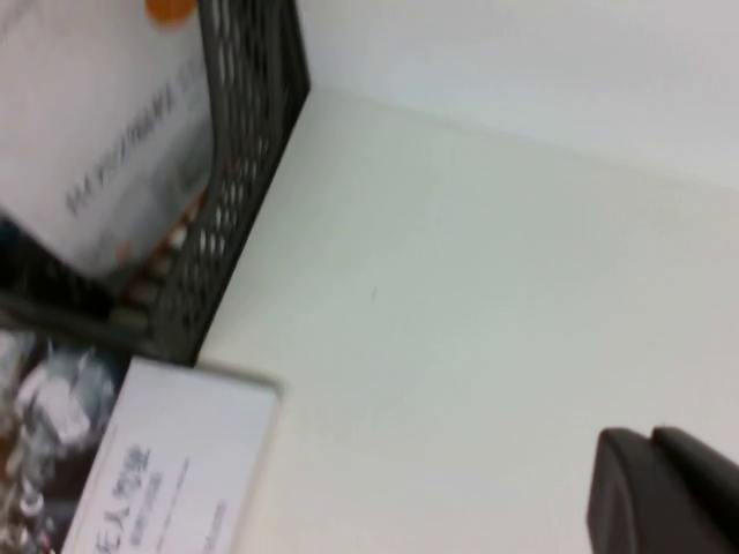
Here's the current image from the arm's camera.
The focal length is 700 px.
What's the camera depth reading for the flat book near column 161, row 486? approx. 46.1 centimetres
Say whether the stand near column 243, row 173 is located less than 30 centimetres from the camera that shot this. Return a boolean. false
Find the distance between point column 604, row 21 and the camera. approx. 42.0 centimetres
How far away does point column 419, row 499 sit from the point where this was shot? approx. 45.7 centimetres
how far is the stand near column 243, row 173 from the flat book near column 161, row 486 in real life approx. 21.7 centimetres
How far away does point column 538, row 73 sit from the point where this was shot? approx. 48.2 centimetres
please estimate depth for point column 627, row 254 approx. 51.1 centimetres
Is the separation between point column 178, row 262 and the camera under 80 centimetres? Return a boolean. true
